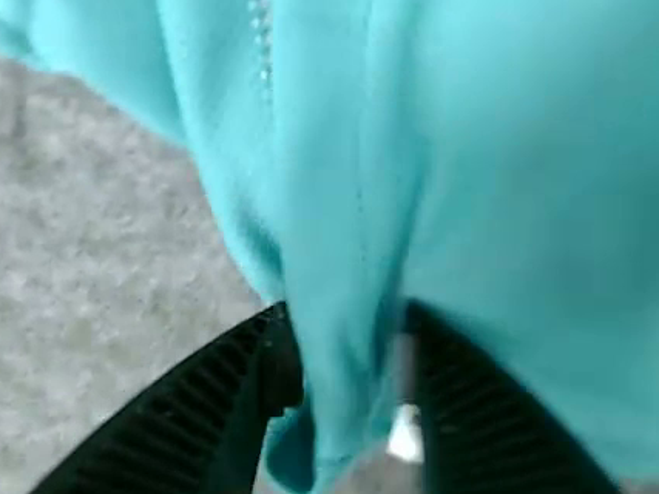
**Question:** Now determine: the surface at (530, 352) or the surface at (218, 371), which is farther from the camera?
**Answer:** The surface at (530, 352).

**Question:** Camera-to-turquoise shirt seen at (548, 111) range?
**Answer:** About 11.6 cm.

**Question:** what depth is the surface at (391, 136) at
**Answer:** About 11.9 cm.

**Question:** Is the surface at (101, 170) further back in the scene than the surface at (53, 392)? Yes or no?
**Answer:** No.

